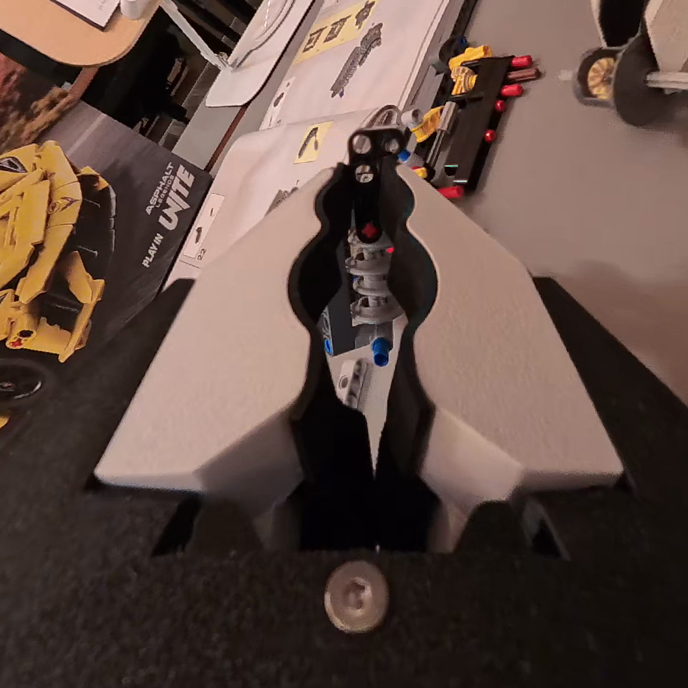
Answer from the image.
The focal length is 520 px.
### distance the point at (419, 245) and the point at (342, 344)
Give it in centimeters. Answer in JSON.
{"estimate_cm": 7.3}

### Depth of the point at (378, 149) from the viewer, in centimeters? Answer in JSON.
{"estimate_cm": 13.0}

### Give me the range from the camera to the point at (477, 48). Give it in centimeters. Answer in JSON.
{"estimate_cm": 23.0}

### At what distance from the camera does the point at (342, 344) appear, in centimeters? Answer in JSON.
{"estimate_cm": 17.1}

### Estimate how far from the lens the point at (419, 245) is. Give it in centimeters. Answer in JSON.
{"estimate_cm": 10.1}

### What distance separates the point at (571, 528) from the camera, in centimeters? Answer in JSON.
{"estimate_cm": 6.4}

### Could you estimate how far the point at (386, 521) is from the camera, in centimeters? Answer in JSON.
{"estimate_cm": 20.1}

### How far is the point at (605, 348) from where the picture was taken, in centimeters? Answer in JSON.
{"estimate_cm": 8.2}

